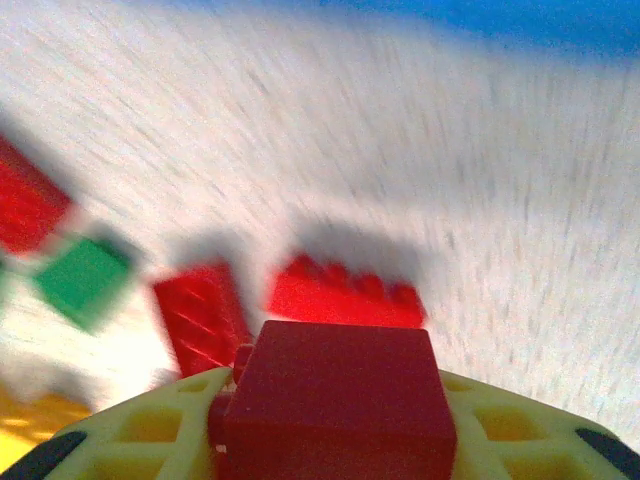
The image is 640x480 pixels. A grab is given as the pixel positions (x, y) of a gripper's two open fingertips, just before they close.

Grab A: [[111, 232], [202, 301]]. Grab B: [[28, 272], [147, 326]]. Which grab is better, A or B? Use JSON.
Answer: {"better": "B", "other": "slips"}

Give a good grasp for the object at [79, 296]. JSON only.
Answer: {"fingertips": [[44, 253], [135, 316]]}

